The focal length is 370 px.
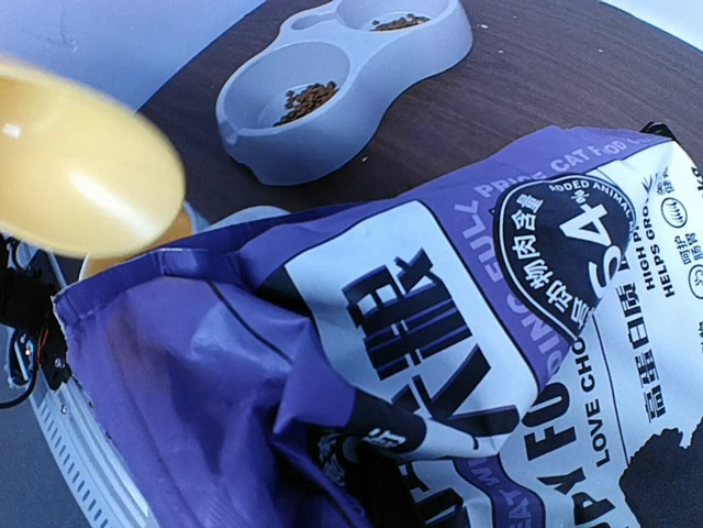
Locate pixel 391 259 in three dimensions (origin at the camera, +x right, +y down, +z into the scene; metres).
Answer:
(0.009, -0.001, 0.102)

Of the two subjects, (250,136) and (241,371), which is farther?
(250,136)

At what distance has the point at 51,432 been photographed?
0.263 m

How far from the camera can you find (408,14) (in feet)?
1.218

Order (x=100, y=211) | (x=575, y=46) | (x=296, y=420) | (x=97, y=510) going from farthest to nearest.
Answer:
(x=575, y=46) → (x=97, y=510) → (x=100, y=211) → (x=296, y=420)

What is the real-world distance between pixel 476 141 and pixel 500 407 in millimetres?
257

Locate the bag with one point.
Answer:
(439, 330)

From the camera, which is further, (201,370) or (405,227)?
(405,227)

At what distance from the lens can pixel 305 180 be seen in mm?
310

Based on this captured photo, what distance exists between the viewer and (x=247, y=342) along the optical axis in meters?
0.070

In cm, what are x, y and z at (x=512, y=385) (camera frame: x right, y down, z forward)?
(3.9, 3.1, 8.5)

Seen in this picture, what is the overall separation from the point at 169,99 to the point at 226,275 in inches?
18.16

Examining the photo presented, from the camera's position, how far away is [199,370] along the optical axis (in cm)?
6.7

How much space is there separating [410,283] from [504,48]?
36.2cm

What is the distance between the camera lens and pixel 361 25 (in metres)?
0.376

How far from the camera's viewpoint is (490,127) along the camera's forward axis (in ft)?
0.966

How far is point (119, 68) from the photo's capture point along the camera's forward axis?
414mm
